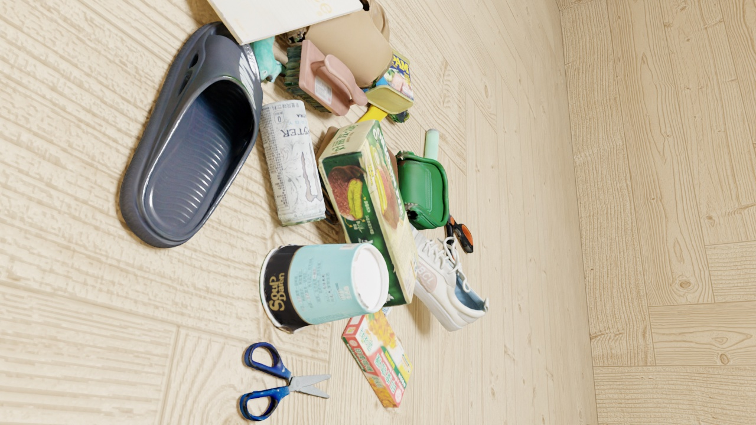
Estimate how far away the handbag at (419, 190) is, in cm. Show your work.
Edges: (412, 152), (420, 230)
Actual span across the view ≈ 13.8 cm
Span in pixels = √((420 − 412)² + (230 − 152)²) = 78 px
Focal length ≈ 540 px
Distance = focal length × actual span / span in pixels = 540 × 13.8 / 78 = 95.5 cm
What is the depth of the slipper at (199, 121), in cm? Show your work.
Edges: (238, 43), (151, 246)
Actual span across the view ≈ 22.1 cm
Span in pixels = √((238 − 151)² + (246 − 43)²) = 221 px
Distance = focal length × actual span / span in pixels = 540 × 22.1 / 221 = 54.0 cm
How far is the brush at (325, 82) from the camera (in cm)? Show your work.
Edges: (287, 53), (367, 103)
Actual span across the view ≈ 12.8 cm
Span in pixels = √((367 − 287)² + (103 − 53)²) = 94 px
Distance = focal length × actual span / span in pixels = 540 × 12.8 / 94 = 73.5 cm
